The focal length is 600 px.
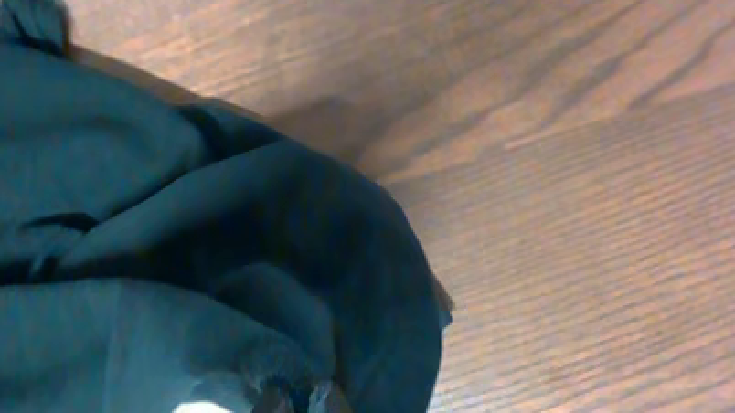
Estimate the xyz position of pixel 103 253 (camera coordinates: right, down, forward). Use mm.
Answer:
(-147, 26, 315)

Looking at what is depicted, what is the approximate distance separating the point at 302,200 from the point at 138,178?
0.097 metres

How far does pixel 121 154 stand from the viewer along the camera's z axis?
0.325 metres

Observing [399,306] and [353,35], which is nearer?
[399,306]

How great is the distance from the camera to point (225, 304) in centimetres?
30.6

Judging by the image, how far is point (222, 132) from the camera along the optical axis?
0.326 metres

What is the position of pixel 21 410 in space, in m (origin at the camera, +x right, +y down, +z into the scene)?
(-0.194, 0.114, 0.310)

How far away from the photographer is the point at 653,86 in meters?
0.324

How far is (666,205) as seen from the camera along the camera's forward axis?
0.317m

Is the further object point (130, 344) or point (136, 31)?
point (136, 31)

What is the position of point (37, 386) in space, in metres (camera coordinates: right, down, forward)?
(-0.184, 0.101, 0.311)

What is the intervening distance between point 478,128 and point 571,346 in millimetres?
122

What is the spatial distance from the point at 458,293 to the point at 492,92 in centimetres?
10.9

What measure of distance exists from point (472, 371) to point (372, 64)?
17.4cm

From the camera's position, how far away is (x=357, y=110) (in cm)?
33.2

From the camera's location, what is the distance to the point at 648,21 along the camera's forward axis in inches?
12.92

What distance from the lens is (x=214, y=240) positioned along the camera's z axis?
314 mm

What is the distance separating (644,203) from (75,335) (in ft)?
1.013

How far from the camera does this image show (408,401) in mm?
299

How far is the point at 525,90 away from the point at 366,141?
0.290 feet
